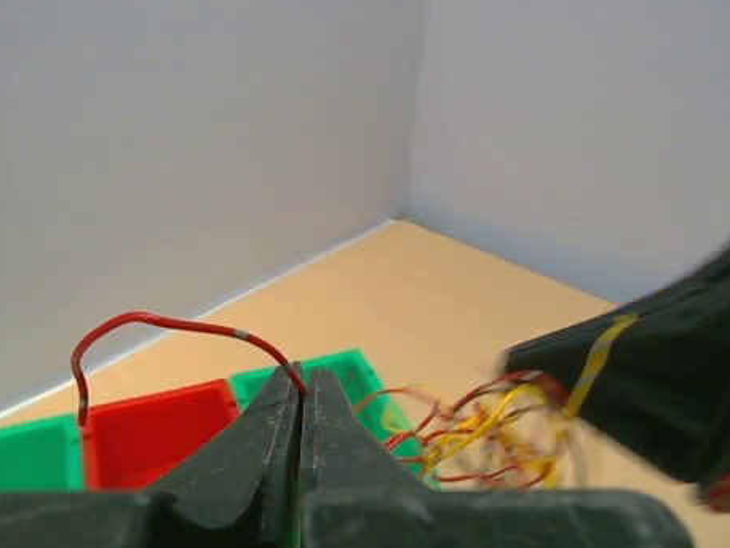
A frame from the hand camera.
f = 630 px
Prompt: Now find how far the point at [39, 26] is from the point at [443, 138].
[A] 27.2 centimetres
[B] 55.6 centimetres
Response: B

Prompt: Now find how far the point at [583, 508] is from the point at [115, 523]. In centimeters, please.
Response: 2.5 centimetres

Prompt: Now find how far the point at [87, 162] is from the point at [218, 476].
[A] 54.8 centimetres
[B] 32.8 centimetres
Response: A

